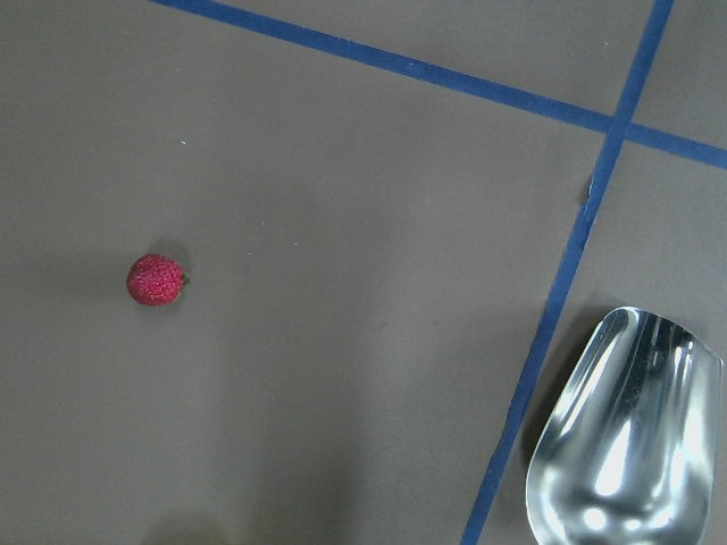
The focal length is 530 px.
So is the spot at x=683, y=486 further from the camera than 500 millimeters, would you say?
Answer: No
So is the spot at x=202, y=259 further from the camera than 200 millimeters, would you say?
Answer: Yes
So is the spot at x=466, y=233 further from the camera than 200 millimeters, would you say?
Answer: Yes
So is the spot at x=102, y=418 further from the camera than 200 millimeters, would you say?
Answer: Yes
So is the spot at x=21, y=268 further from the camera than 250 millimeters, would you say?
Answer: Yes
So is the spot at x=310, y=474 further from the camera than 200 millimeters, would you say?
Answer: Yes
